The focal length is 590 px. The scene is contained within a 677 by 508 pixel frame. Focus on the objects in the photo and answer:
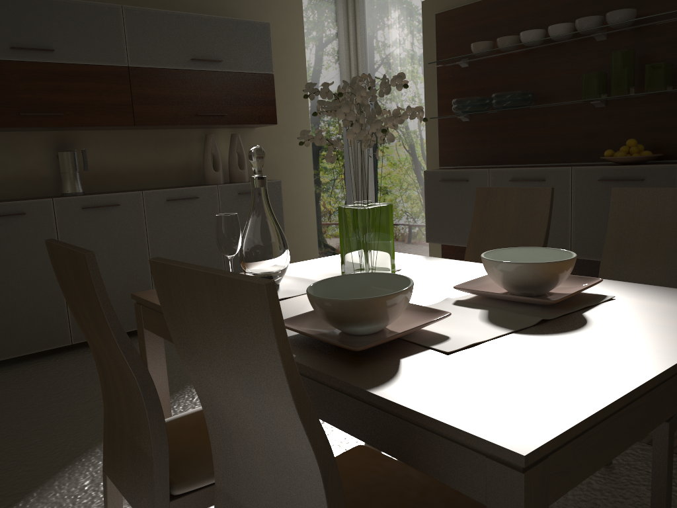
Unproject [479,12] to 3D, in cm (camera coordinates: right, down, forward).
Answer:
(105, -179, 435)

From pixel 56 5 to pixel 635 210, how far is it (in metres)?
3.50

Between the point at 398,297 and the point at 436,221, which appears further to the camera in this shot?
the point at 436,221

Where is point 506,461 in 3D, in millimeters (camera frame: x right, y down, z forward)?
(223, 274, 775)

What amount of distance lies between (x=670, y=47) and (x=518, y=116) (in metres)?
1.06

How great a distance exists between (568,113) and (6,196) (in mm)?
3768

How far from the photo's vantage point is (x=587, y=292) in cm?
151

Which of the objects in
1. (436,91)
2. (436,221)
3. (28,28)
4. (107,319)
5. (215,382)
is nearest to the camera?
(215,382)

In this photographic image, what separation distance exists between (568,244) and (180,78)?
9.43 ft

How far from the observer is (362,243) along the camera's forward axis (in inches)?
61.5

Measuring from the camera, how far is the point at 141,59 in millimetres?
3989

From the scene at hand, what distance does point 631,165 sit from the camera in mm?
3318

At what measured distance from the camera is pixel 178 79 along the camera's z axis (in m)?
4.16

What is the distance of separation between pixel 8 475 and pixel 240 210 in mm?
2613

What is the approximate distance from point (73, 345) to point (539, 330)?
3608 millimetres

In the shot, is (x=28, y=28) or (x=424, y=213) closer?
(x=28, y=28)

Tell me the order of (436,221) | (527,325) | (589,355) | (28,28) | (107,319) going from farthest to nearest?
(436,221)
(28,28)
(527,325)
(107,319)
(589,355)

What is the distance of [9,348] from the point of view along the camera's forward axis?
3.65 metres

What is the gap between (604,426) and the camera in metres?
0.88

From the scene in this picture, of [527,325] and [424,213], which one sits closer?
[527,325]

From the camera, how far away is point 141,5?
429 cm

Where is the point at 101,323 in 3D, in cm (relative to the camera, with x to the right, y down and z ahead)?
(-50, 15, 123)

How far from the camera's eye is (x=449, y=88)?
466cm
